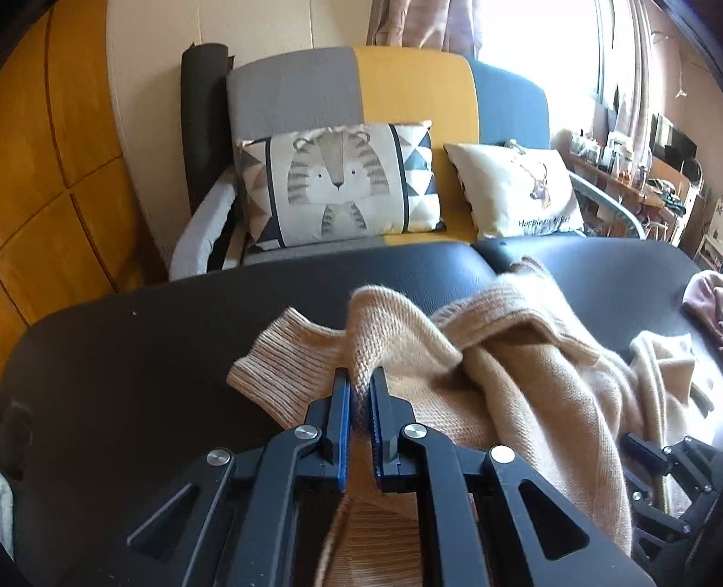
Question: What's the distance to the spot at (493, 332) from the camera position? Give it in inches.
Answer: roughly 5.6 in

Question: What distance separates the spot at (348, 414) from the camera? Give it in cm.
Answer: roughly 8.7 cm

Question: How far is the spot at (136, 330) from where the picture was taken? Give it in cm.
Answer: roughly 26.1 cm

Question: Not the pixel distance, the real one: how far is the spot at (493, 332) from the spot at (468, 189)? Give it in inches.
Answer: roughly 28.2 in

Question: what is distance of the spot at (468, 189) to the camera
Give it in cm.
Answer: roughly 73.9 cm

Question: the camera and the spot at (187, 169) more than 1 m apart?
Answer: no

